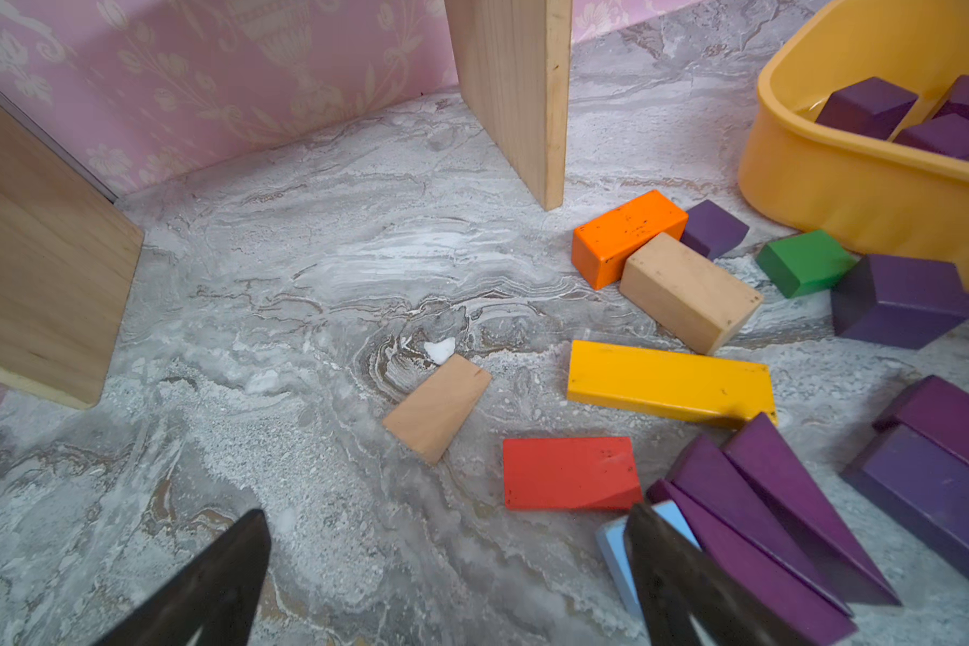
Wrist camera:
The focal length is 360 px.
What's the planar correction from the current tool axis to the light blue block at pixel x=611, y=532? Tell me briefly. Go 0.064 m to the right and 0.047 m down.
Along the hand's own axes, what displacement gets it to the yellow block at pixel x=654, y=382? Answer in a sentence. Go 0.104 m to the right, 0.022 m down and 0.086 m forward.
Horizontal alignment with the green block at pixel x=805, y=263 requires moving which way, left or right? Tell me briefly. Confirmed: right.
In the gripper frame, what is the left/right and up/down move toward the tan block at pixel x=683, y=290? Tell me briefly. Jog 0.123 m to the right and 0.014 m up.
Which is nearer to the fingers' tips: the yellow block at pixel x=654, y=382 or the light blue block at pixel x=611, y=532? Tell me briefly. the light blue block
